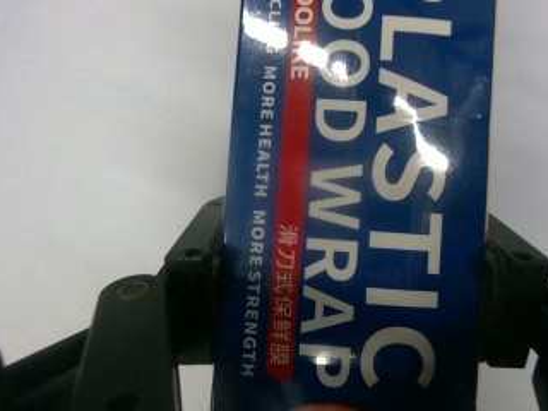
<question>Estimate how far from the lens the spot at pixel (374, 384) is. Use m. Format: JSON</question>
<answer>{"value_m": 0.063}</answer>
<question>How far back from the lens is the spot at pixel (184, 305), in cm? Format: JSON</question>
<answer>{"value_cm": 6.7}</answer>
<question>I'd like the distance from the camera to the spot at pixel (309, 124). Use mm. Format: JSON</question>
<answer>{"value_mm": 66}</answer>
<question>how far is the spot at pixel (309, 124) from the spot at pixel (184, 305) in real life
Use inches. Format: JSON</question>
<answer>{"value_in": 1.5}</answer>
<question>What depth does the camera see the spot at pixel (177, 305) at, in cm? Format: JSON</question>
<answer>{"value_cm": 6.7}</answer>
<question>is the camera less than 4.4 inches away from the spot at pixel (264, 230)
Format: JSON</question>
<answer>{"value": true}</answer>
